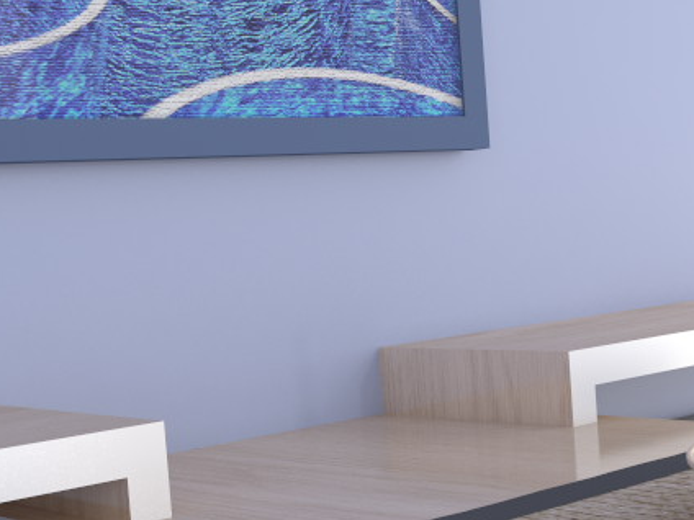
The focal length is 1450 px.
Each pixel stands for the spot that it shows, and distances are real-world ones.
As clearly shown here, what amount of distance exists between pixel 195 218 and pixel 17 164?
327 mm

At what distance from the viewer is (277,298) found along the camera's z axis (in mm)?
2512

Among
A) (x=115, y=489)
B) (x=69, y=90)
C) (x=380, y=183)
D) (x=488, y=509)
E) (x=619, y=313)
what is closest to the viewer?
(x=488, y=509)

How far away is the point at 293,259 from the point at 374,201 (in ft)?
0.71

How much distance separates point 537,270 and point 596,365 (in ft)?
2.00

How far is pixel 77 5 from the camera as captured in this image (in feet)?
7.22

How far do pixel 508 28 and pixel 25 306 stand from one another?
1.19 metres

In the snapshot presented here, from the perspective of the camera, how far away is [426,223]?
9.01 ft

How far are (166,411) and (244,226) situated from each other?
345 mm

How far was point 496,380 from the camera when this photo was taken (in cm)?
243

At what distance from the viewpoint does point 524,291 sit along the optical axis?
2.91 metres

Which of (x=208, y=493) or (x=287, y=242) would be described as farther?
(x=287, y=242)

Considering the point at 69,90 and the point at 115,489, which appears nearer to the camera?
the point at 115,489

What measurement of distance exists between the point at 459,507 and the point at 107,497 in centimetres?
44

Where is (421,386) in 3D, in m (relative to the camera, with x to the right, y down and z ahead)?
(0.13, 0.23, 2.58)

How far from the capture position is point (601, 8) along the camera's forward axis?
3.09 metres

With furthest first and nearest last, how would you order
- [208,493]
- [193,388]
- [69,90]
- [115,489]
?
[193,388], [69,90], [208,493], [115,489]

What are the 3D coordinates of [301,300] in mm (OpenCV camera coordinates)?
(-78, 71, 2547)

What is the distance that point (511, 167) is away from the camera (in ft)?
9.51

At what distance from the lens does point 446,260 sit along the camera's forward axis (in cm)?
277

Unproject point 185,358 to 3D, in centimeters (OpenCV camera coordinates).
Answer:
(-26, 16, 239)

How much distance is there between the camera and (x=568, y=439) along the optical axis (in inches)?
86.2

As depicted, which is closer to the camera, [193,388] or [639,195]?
[193,388]
